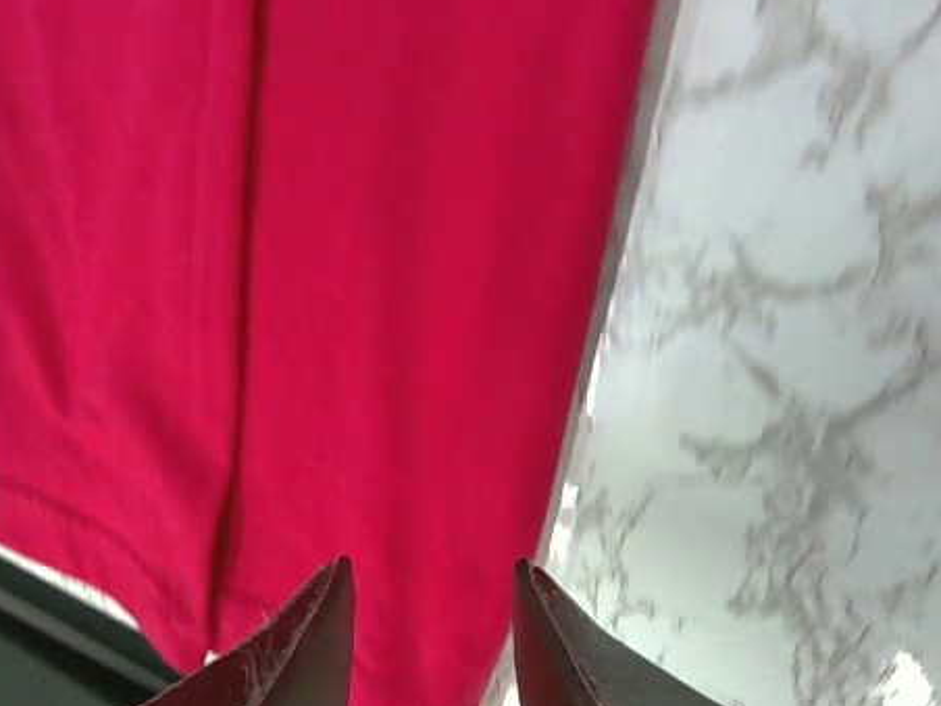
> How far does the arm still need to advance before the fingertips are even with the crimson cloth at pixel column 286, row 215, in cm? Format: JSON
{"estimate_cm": 9.1}
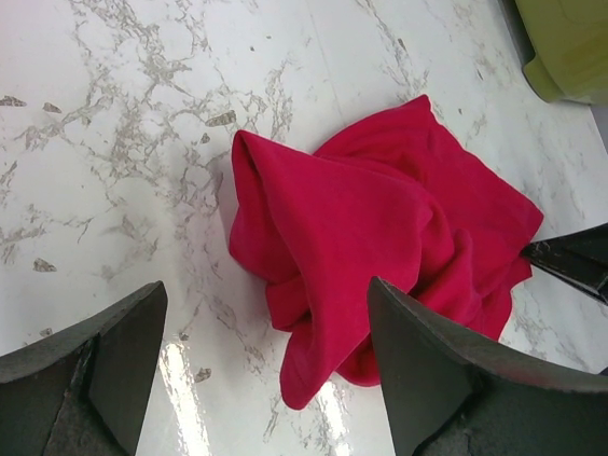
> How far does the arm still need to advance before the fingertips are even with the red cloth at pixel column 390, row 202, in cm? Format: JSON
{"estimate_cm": 8.8}
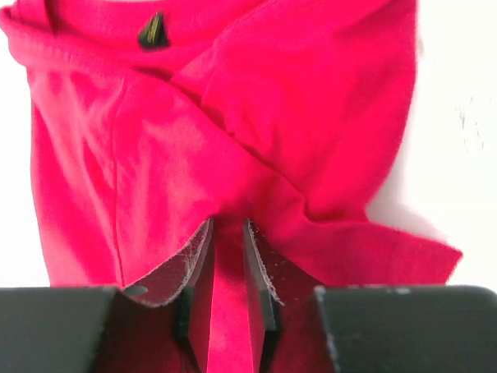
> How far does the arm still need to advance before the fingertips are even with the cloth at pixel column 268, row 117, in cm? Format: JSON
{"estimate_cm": 2.6}
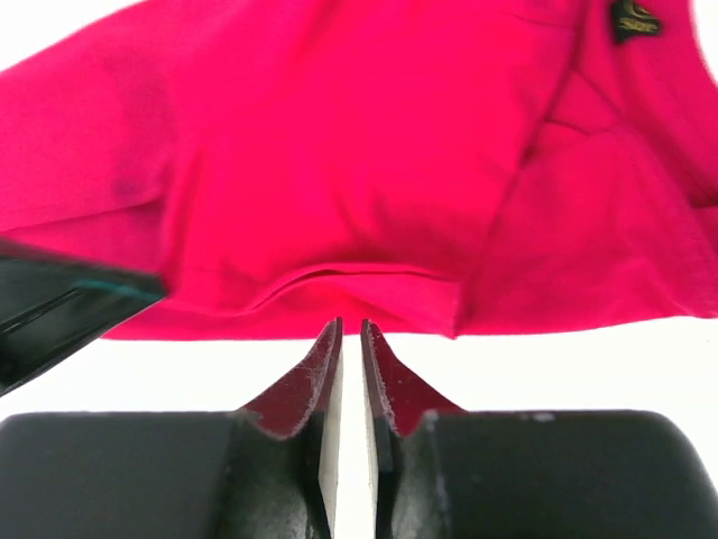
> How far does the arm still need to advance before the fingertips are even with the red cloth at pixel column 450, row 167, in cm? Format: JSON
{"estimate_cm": 8.1}
